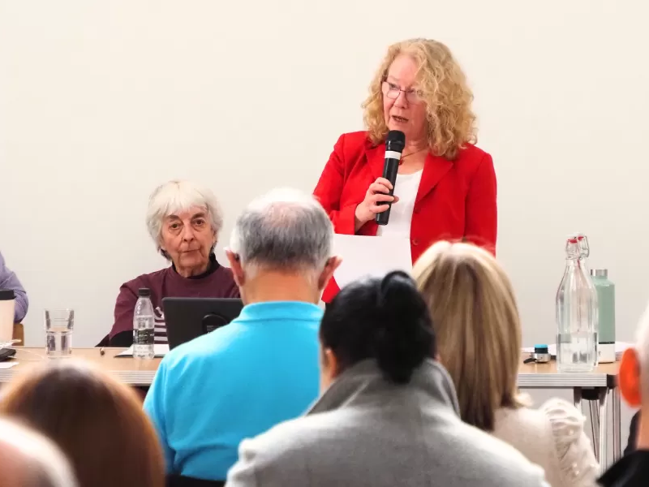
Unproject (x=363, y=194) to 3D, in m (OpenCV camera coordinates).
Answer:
(0.13, -0.16, 6.61)

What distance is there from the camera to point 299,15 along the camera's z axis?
29.6 ft

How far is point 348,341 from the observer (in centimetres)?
248

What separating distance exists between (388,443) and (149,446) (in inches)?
19.6

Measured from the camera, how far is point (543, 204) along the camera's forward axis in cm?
895

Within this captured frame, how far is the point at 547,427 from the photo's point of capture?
10.6 ft

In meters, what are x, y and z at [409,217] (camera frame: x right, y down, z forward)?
(0.28, -0.09, 6.60)

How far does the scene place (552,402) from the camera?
333cm

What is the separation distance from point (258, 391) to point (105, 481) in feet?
5.77

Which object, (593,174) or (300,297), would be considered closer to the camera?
(300,297)

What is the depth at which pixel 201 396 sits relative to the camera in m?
3.66

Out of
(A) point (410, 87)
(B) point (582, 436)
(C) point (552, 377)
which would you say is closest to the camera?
(B) point (582, 436)

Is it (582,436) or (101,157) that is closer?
(582,436)

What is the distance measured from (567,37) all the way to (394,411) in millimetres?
6665

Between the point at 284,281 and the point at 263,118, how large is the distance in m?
5.31

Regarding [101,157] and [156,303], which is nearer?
[156,303]

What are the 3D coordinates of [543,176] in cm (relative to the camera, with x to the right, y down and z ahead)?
(99, -30, 893)

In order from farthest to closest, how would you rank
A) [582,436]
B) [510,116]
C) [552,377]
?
[510,116], [552,377], [582,436]

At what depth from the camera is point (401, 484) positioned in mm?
2314

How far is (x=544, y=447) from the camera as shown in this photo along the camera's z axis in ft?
10.6

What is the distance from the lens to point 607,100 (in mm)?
8937

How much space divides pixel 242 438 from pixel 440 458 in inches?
52.3

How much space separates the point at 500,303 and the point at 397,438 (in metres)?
0.91
